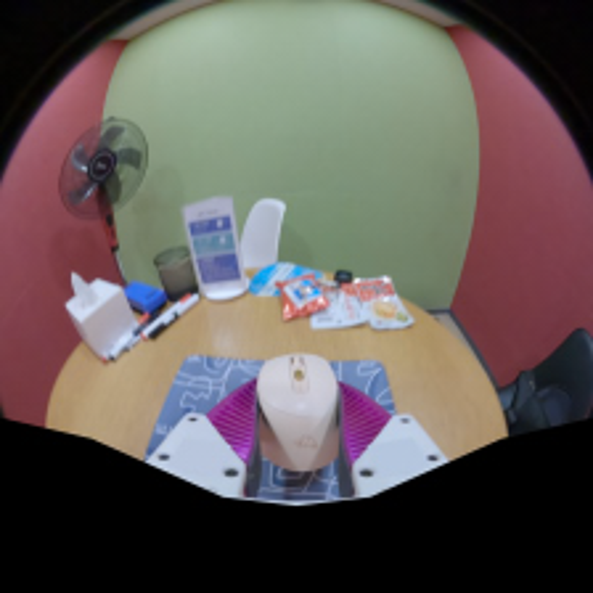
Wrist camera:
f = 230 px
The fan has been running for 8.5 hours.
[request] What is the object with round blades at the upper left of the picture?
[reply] It's a black electric fan.
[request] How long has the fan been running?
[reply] The fan has been running for 8.5 hours.
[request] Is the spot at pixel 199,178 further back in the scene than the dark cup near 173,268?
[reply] yes
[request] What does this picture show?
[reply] It shows a robot gripper holding a computer mouse over a wooden table with various small items on it, in a room with green and red walls.
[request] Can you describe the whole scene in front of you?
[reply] I'm holding a beige computer mouse in my gripper above a patterned mat on a round wooden table. Toward the back of the table are a white tissue box, markers, a dark cup, a sign on a stand and some colourful snack-like packets. Behind it are a green wall with red walls on either side, a black fan on the left and a dark chair on the right.
